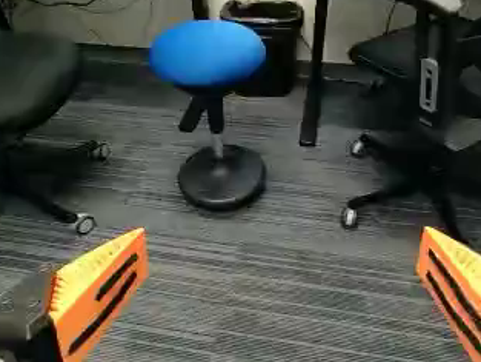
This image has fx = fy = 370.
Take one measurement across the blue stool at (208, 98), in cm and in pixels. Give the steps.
Physical span ~ 59.9 cm
Edge pixels: (208, 20), (208, 208)
Apparent span = 208 - 20 = 188 px
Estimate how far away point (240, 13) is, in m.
1.75
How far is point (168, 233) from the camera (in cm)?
122.9
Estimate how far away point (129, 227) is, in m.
1.25
